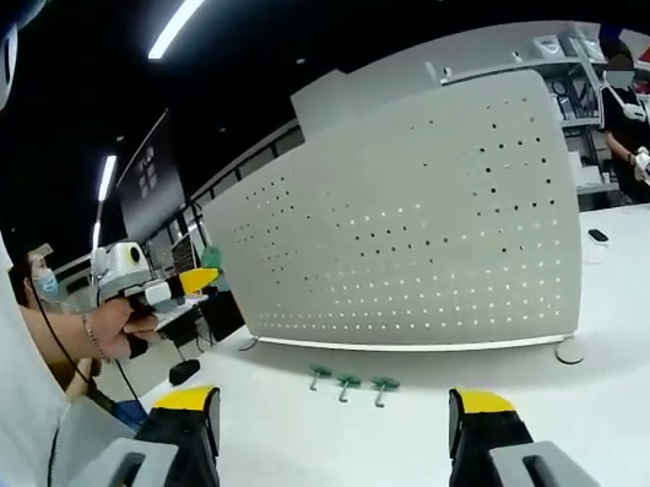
the spot at (400, 407)-the spot at (247, 259) closer to camera = spot at (400, 407)
depth reading for the spot at (433, 115) (millimetres) = 279
the spot at (294, 150) depth (from camera) (millimetres) = 405
